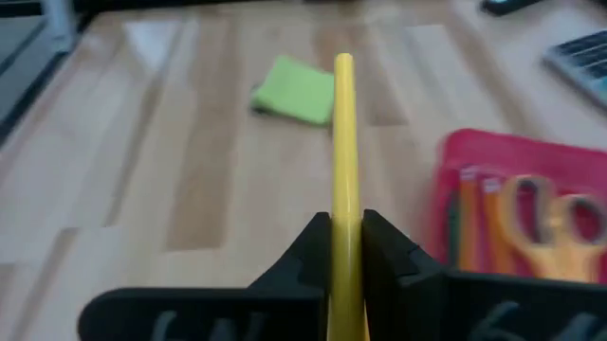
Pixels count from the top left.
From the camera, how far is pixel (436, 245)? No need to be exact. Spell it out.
Twenty-three centimetres.
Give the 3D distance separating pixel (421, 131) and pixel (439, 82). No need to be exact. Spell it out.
Nine centimetres.
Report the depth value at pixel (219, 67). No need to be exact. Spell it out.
Thirty-seven centimetres.
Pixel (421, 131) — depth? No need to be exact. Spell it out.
Thirty centimetres.
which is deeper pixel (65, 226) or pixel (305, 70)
Pixel (305, 70).
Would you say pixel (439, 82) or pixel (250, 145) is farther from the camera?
Pixel (439, 82).
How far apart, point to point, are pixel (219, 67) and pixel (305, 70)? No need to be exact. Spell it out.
Eleven centimetres.
